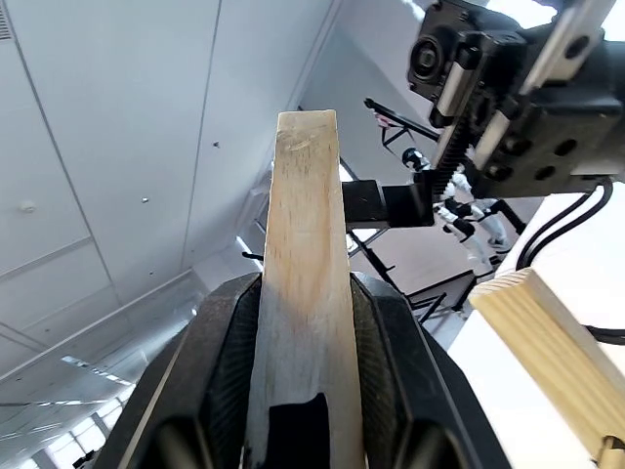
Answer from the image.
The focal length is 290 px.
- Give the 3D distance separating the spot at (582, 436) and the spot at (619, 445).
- Around 1.9 centimetres, point to point.
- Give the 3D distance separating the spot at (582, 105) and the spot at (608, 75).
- Around 2.8 centimetres, point to point.
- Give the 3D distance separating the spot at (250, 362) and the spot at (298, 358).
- Around 1.2 centimetres, point to point.
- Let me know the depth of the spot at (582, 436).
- That's 17.9 centimetres.
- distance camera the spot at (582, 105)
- 12.5 centimetres.
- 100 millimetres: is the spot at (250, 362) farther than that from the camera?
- No
